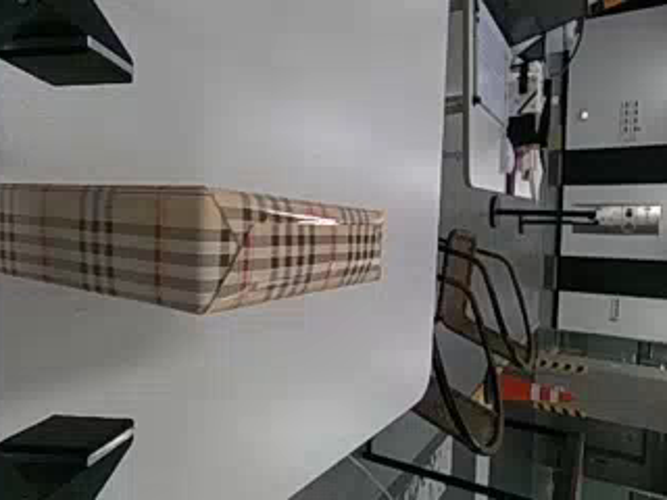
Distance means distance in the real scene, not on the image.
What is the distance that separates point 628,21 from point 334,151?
10.851 metres

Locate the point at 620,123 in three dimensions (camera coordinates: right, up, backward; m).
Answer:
(5.647, 2.489, -8.607)

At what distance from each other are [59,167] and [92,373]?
88mm

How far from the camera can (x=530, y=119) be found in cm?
135.6

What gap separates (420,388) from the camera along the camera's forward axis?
0.547 metres

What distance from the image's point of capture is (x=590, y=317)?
883.4 centimetres

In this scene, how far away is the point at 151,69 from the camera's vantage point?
0.213m

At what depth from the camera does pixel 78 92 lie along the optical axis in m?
0.185

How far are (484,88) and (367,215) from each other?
110.5 cm

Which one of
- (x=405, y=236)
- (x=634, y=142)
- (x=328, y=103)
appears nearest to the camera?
(x=328, y=103)

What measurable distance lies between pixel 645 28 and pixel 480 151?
32.535ft

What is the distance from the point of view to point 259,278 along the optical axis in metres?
0.122

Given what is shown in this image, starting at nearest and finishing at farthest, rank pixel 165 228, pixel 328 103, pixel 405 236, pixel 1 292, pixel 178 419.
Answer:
pixel 165 228, pixel 1 292, pixel 178 419, pixel 328 103, pixel 405 236

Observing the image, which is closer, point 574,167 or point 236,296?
point 236,296

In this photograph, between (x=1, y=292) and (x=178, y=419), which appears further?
(x=178, y=419)

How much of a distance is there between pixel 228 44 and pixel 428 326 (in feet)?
1.348

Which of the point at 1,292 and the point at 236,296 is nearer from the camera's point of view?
the point at 236,296

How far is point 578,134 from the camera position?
29.602 ft

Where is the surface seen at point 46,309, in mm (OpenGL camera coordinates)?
(-113, -23, -182)

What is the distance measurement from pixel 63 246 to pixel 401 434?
2.980m

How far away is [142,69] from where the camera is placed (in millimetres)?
209

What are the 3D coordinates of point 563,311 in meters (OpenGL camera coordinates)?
(4.736, -1.266, -9.079)

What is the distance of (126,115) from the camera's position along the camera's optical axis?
0.204 meters
